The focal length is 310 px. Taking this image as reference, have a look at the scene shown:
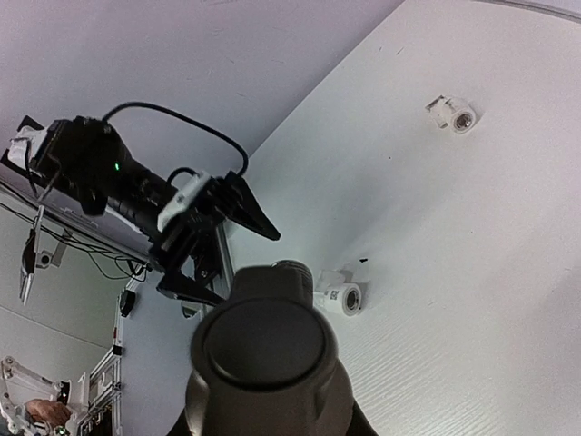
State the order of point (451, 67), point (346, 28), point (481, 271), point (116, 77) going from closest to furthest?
point (481, 271) → point (451, 67) → point (116, 77) → point (346, 28)

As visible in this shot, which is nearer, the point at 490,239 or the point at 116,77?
the point at 490,239

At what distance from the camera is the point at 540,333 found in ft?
0.642

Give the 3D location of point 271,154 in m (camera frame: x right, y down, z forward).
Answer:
(-0.026, -0.139, 0.670)

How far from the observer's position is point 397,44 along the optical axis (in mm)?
530

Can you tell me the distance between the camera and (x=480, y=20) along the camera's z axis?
394 mm

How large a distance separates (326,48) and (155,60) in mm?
381

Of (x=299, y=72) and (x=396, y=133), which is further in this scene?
(x=299, y=72)

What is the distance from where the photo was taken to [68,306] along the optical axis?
1360 mm

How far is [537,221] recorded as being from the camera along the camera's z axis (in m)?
0.238

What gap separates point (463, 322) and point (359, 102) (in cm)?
41.5

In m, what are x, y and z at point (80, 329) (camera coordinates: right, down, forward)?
(-1.174, 0.636, 1.466)

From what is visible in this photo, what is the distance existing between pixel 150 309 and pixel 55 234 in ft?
1.173

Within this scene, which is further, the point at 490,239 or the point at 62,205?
the point at 62,205

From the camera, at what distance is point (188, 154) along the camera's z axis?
715mm

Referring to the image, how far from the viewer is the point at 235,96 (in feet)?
2.172

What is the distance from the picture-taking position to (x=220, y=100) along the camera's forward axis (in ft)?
2.159

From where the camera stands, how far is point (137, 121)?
0.632 m

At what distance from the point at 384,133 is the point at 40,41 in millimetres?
713

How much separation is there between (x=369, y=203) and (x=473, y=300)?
19.4cm

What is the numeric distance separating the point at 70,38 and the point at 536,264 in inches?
32.99

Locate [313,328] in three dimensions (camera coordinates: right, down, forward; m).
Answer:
(0.006, 0.022, 0.060)

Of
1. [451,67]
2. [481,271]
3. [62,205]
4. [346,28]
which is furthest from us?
[62,205]
